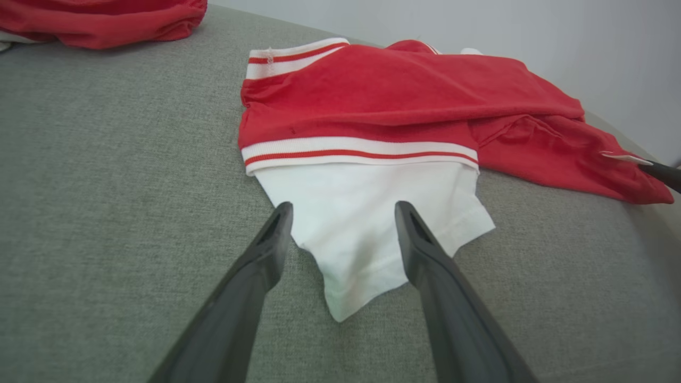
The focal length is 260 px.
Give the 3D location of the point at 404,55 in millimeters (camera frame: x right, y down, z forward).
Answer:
(53, -101, 201)

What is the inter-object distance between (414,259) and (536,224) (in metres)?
0.166

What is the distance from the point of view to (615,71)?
645 millimetres

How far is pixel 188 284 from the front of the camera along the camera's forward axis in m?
0.113

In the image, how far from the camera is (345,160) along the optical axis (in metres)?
0.158

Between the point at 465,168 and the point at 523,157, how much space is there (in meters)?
0.084

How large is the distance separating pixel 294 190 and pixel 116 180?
0.089 meters

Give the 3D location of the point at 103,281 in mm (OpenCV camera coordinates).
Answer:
(-98, 41, 105)

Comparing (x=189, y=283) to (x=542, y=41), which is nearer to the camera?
(x=189, y=283)

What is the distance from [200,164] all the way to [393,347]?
13.8 cm

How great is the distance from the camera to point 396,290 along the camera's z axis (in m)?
0.137

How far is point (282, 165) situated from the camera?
0.491ft

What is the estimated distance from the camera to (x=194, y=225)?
0.126 m

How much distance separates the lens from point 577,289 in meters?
0.171

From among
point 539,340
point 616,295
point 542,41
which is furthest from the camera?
point 542,41

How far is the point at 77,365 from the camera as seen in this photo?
9.0cm

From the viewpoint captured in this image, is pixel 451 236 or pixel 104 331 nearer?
pixel 104 331

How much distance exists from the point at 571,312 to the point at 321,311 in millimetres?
166

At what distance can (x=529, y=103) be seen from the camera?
219 mm

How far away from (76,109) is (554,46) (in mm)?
866

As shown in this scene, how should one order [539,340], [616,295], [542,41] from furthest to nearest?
1. [542,41]
2. [616,295]
3. [539,340]

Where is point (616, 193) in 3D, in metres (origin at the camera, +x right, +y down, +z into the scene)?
(0.279, 0.009, 0.243)

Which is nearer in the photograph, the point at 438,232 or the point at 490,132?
the point at 438,232
